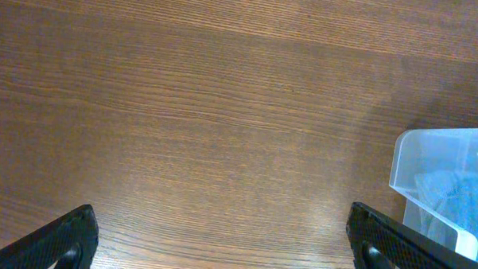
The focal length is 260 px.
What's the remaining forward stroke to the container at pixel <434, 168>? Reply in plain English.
About 168 mm along the axis.
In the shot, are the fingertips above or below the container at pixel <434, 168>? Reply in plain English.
In the shot, the fingertips are below the container at pixel <434, 168>.
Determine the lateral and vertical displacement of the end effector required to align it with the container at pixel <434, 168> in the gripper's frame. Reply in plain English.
Move the gripper 238 mm right and 97 mm down.
